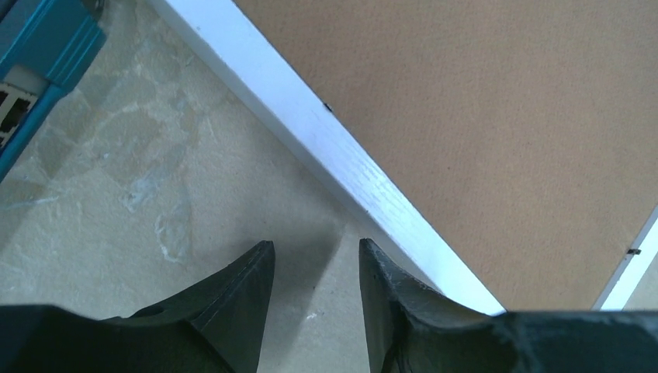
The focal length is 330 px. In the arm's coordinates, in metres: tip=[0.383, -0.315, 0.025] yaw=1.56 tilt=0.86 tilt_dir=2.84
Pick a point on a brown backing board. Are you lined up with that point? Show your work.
Brown backing board: at (492, 95)
Spot straight below the gripper: (310, 242)
Gap right in the picture ≈ 0.107 m
Gap up in the picture ≈ 0.079 m
Picture right, in the arm's axes = (cos(yaw), sin(yaw)) = (cos(1.56), sin(1.56)) = (0.011, 1.000)
Picture up, in the arm's axes = (-sin(yaw), cos(yaw)) = (-1.000, 0.011)
Move = gap right × picture right + gap up × picture up = 0.107 × (0.011, 1.000) + 0.079 × (-1.000, 0.011) = (-0.078, 0.108) m
Target = tip + move = (0.383, -0.315) + (-0.078, 0.108) = (0.305, -0.207) m
Length of the move = √((-0.078)² + 0.108²) = 0.133 m
Lined up (within 0.02 m)? 0.133 ≥ 0.02, so no
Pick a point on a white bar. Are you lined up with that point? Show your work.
White bar: at (223, 36)
Spot straight below the gripper: (310, 242)
Gap right in the picture ≈ -0.039 m
Gap up in the picture ≈ 0.082 m
Picture right, in the arm's axes = (cos(yaw), sin(yaw)) = (cos(1.56), sin(1.56)) = (0.011, 1.000)
Picture up, in the arm's axes = (-sin(yaw), cos(yaw)) = (-1.000, 0.011)
Move = gap right × picture right + gap up × picture up = -0.039 × (0.011, 1.000) + 0.082 × (-1.000, 0.011) = (-0.082, -0.038) m
Target = tip + move = (0.383, -0.315) + (-0.082, -0.038) = (0.301, -0.353) m
Length of the move = √((-0.082)² + (-0.038)²) = 0.090 m
Lined up (within 0.02 m)? 0.090 ≥ 0.02, so no
